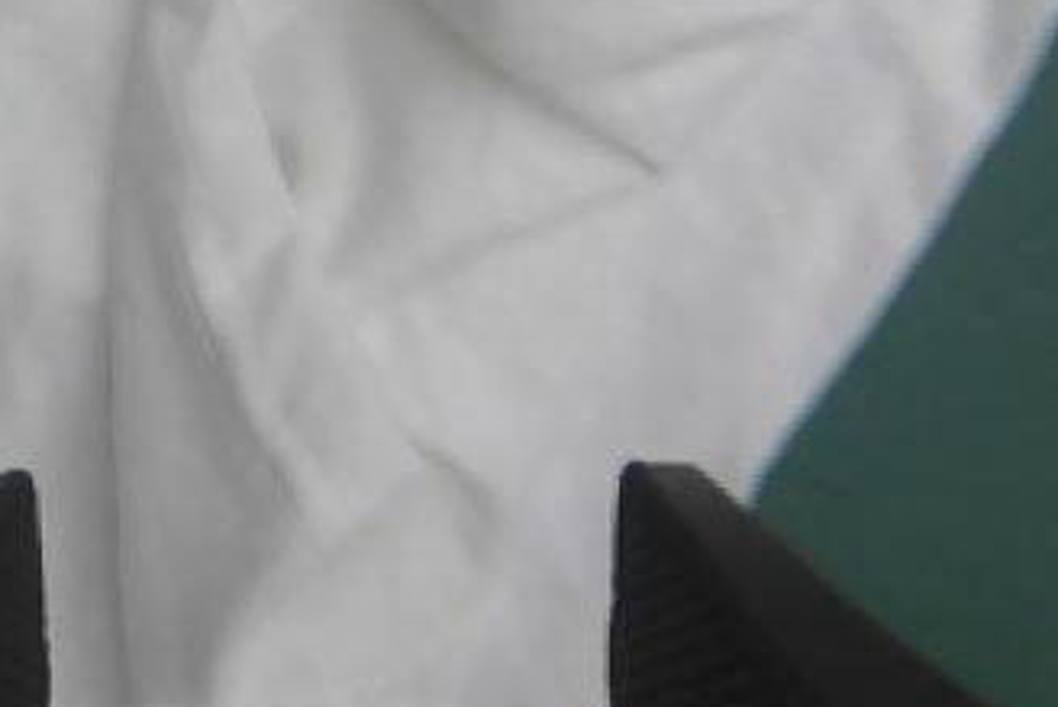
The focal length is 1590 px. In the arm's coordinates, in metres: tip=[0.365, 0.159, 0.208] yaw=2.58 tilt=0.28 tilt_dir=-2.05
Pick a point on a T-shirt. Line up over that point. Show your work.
T-shirt: pixel (308, 11)
Spot straight below the gripper: (317, 307)
Gap right in the image ≈ -0.003 m
Gap up in the image ≈ 0.046 m
Image right, in the arm's axes = (cos(yaw), sin(yaw)) = (cos(2.58), sin(2.58)) = (-0.846, 0.533)
Image up, in the arm's axes = (-sin(yaw), cos(yaw)) = (-0.533, -0.846)
Move = gap right × image right + gap up × image up = -0.003 × (-0.846, 0.533) + 0.046 × (-0.533, -0.846) = (-0.022, -0.041) m
New position = tip + move = (0.365, 0.159) + (-0.022, -0.041) = (0.343, 0.118) m
Length of the move = √((-0.022)² + (-0.041)²) = 0.047 m
Lined up before the move (within 0.02 m)? 0.047 ≥ 0.02, so no
